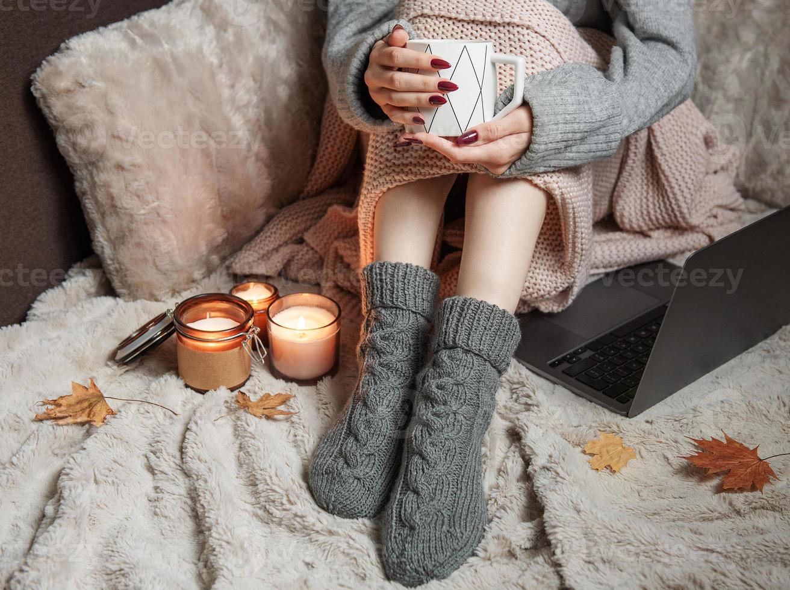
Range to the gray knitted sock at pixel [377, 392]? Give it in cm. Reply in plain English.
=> The gray knitted sock at pixel [377, 392] has a depth from the camera of 114cm.
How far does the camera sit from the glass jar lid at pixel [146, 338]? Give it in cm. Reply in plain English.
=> The estimated depth of the glass jar lid at pixel [146, 338] from the camera is 125cm.
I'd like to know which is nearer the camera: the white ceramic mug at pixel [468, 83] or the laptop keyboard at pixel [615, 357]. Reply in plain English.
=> In the comparison between the white ceramic mug at pixel [468, 83] and the laptop keyboard at pixel [615, 357], the closer to the camera is the white ceramic mug.
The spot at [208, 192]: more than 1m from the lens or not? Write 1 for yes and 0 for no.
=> 1
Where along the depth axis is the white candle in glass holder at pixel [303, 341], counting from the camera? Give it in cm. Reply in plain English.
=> From the lens, the white candle in glass holder at pixel [303, 341] is about 123cm away.
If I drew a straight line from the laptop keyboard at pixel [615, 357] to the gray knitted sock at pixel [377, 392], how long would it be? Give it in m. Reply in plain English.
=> A straight line from the laptop keyboard at pixel [615, 357] to the gray knitted sock at pixel [377, 392] would be 0.32m long.
